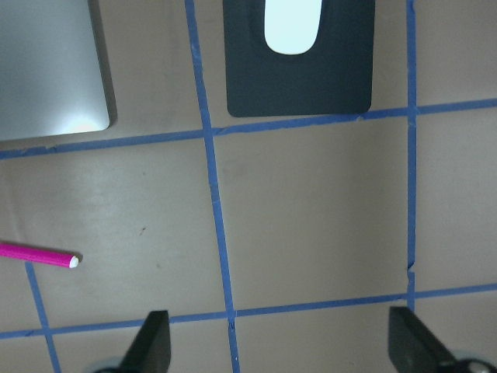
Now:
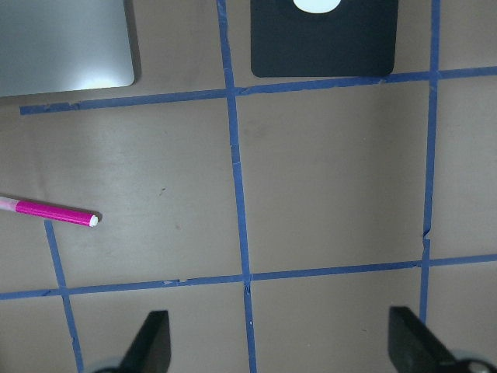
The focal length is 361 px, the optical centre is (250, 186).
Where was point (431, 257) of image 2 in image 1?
[416, 290]
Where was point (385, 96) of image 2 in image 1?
[363, 133]
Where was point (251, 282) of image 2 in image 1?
[236, 318]
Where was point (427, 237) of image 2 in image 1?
[411, 270]
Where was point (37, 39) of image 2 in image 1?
[11, 85]
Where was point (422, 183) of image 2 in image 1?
[404, 217]
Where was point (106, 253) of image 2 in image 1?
[87, 293]
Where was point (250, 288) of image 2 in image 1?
[234, 325]
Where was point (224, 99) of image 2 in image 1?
[202, 139]
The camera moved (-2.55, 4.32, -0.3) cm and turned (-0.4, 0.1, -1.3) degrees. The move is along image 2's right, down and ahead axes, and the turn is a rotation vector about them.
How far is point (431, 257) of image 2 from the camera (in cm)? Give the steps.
Same point in image 1: (416, 290)
Lens distortion: small
With the camera's turn undone = (416, 290) rotated by (0.4, -0.1, 1.3) degrees = (413, 291)
Parallax in y = 291 − 257 = 34 px
Pixels from centre = 291 − 186 = 105 px
Depth = (focal length × move down − pixels from centre × move ahead) / parallax = (361 × 4.32 − 105 × (-0.3)) / 34 = (1559.52 − (-31.5)) / 34 = 1591.02 / 34 = 46.8 cm
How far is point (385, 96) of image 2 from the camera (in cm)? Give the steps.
Same point in image 1: (363, 133)
Lens distortion: small
With the camera's turn undone = (363, 133) rotated by (0.4, -0.1, 1.3) degrees = (364, 133)
Parallax in y = 133 − 96 = 37 px
Pixels from centre = 133 − 186 = -53 px
Depth = (focal length × move down − pixels from centre × move ahead) / parallax = (361 × 4.32 − (-53) × (-0.3)) / 37 = (1559.52 − 15.9) / 37 = 1543.62 / 37 = 41.7 cm
